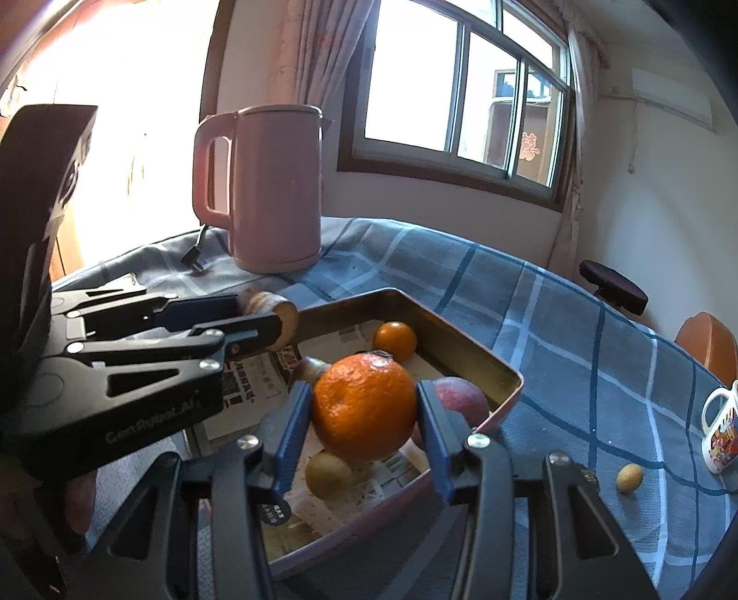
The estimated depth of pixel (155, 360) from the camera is 3.2 in.
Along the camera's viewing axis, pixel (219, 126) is 10.8 in out.
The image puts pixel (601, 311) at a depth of 10.6 in.
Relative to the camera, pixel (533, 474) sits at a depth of 2.4 in.
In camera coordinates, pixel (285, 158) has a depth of 12.1 in.
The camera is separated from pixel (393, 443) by 3.9 in.
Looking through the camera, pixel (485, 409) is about 5.7 in away.
